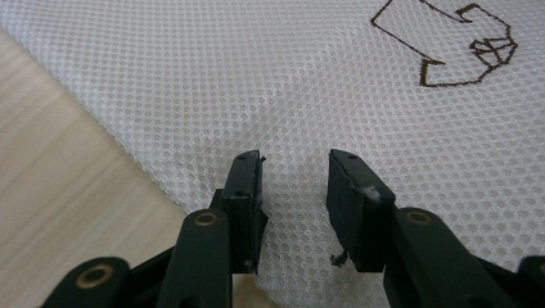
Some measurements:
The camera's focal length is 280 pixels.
Point column 287, row 272 has a depth from the camera of 9.0 cm.
Comparing point column 427, row 141 and point column 147, row 284, the smaller distance from the camera belongs to point column 147, row 284.
Along the camera's viewing axis, point column 54, row 266 is 10.7 cm out.
